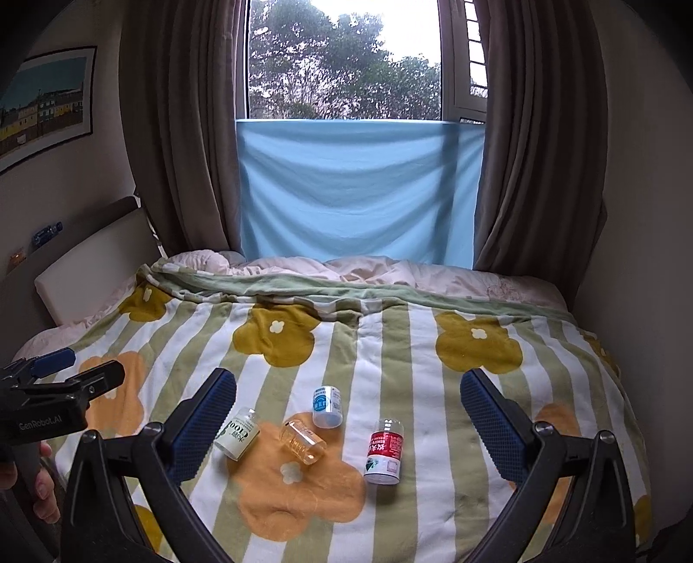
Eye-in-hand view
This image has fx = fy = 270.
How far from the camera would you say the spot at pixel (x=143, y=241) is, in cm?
Close to 96.2cm.
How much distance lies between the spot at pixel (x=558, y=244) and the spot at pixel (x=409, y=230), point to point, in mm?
Somewhere around 690mm.
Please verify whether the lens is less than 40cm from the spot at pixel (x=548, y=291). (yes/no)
No.
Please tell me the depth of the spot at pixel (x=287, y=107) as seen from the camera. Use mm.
The camera is 911mm from the spot at pixel (x=287, y=107).
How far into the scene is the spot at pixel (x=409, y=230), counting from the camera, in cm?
It's roughly 113.8cm from the lens.
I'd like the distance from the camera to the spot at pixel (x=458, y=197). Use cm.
102.1cm.
